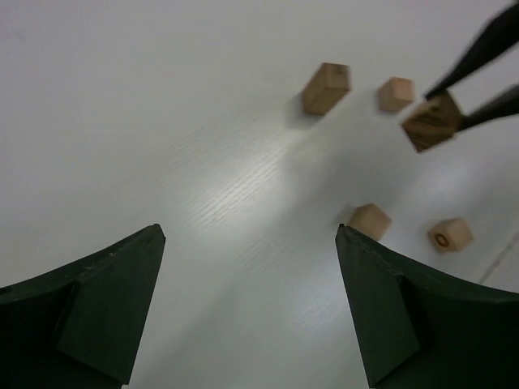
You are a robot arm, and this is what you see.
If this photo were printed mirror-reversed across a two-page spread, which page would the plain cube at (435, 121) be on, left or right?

Left.

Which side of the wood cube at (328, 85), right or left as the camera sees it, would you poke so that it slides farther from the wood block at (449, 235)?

Right.

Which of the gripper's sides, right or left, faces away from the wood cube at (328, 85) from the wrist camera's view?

Left.

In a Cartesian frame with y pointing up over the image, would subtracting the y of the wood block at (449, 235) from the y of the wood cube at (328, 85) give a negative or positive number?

Positive.

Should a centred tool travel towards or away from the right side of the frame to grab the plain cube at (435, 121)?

Towards.

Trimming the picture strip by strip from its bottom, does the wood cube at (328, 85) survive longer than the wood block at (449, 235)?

Yes.

